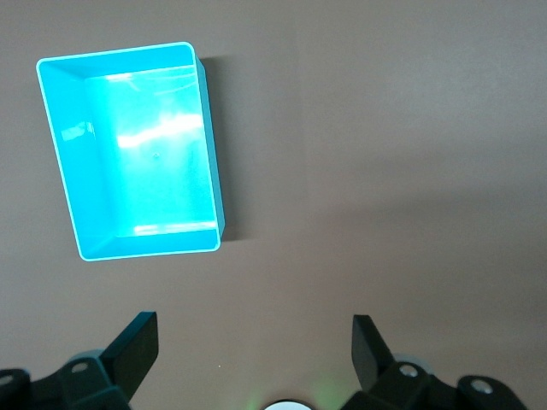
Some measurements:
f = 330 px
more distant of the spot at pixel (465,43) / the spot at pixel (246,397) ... The spot at pixel (246,397)
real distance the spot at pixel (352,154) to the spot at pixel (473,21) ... 11.5 in
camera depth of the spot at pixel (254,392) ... 28.0 in
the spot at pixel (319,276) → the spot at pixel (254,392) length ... 11.9 in
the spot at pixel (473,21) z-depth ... 21.7 in
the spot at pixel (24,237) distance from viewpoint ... 25.6 in
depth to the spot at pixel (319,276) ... 25.7 in
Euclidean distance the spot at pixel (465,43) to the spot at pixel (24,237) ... 35.1 in
